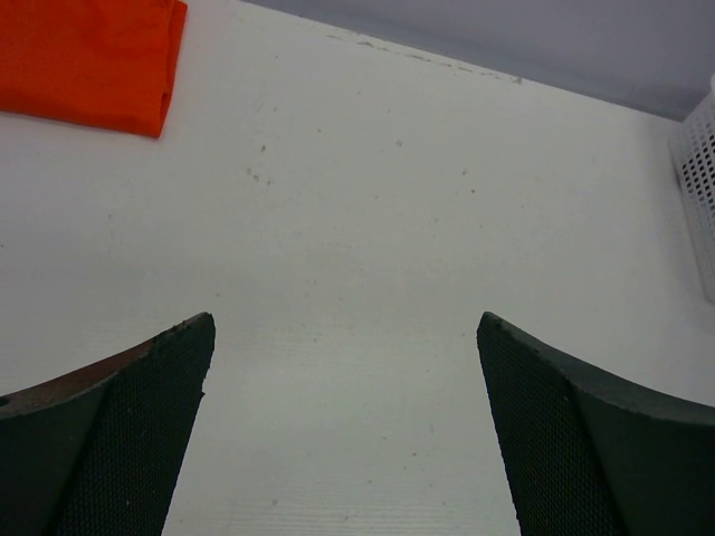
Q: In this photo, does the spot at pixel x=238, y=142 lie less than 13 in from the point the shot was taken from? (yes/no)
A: No
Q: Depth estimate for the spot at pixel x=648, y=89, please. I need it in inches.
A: About 26.6 in
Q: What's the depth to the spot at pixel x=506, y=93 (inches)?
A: About 24.1 in
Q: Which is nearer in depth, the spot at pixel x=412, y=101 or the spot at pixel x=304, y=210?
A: The spot at pixel x=304, y=210
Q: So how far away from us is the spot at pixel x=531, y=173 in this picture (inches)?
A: About 22.7 in
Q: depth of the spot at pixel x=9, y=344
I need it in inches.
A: About 13.8 in
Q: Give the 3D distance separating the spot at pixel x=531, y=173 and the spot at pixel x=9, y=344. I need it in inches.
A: About 23.2 in
